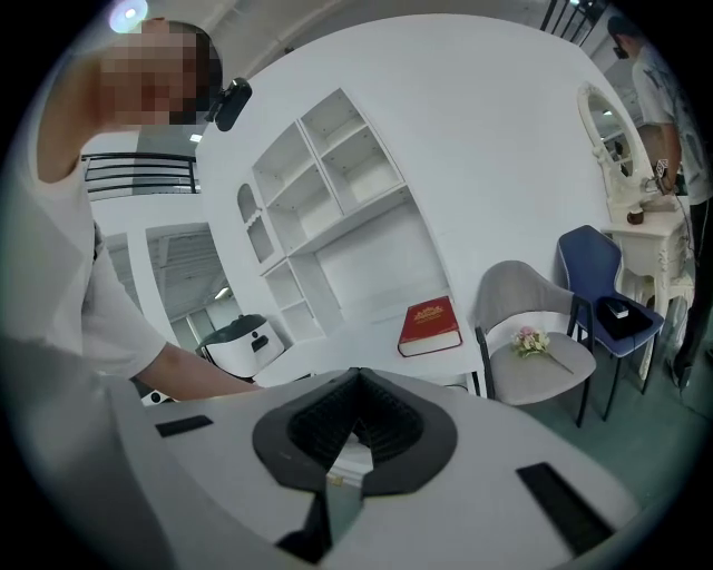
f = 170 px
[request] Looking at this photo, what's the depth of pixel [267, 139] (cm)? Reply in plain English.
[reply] I'd say 97.8 centimetres.
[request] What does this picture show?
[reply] It shows a wide, rounded view from a gripper of a room with a white desk and shelves, a red book, two chairs, a white dressing table and two people.
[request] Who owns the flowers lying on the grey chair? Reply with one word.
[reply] Unknown
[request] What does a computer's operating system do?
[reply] It manages the computer's hardware and lets other programs run on it.
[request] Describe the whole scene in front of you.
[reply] I see a room with white walls, where a white desk with empty shelves above it holds a thick red book. To the right are a grey chair with a small bunch of flowers on it, a blue chair with a dark item on it, and a white dressing table with a mirror. One person is close by on the left and another stands at the far right, while my gripper is at the bottom of the view.
